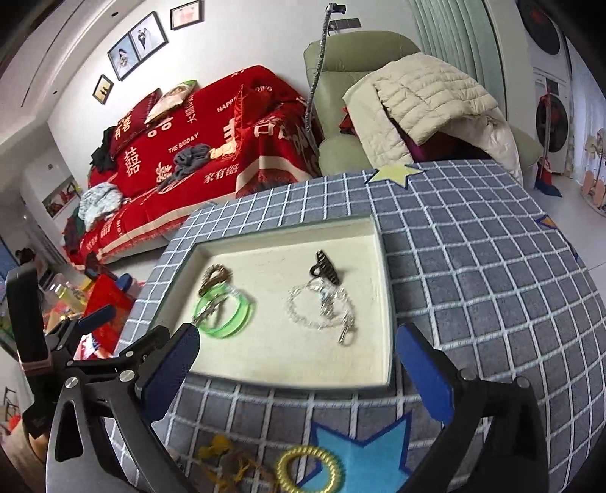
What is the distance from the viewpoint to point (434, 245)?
0.261 metres

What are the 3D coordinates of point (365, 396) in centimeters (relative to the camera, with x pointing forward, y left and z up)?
(17.1, -6.0, -11.9)

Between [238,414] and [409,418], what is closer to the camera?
[409,418]

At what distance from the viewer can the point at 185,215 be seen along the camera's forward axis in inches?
46.62

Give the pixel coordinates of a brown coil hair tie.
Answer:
(214, 276)

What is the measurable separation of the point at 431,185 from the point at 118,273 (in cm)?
220.9

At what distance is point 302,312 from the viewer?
0.253 m

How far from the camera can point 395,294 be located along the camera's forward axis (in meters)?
0.234

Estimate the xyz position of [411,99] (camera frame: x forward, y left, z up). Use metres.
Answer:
(0.473, -0.319, 0.442)

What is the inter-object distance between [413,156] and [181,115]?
1656 mm

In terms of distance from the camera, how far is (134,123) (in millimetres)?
1345

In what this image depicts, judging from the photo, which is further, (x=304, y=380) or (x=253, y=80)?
(x=253, y=80)

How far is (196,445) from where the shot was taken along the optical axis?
0.168m

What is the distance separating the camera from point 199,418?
19.2 centimetres

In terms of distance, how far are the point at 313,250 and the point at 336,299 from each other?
0.297ft

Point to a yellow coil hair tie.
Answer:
[311,470]

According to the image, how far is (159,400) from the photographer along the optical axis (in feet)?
0.210

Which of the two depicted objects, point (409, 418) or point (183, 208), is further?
point (183, 208)

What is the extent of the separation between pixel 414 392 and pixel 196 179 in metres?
1.291

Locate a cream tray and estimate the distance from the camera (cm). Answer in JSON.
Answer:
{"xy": [288, 374], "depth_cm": 20.7}

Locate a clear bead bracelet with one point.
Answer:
(322,309)

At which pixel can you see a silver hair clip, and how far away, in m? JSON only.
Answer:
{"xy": [212, 308], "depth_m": 0.286}
